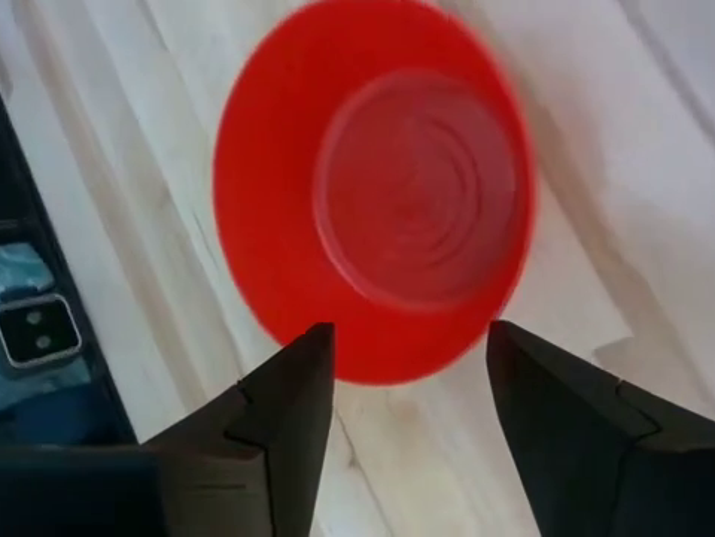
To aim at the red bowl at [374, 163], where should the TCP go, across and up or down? 12 mm to the left, 27 mm up
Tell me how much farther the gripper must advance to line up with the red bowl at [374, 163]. approximately 98 mm
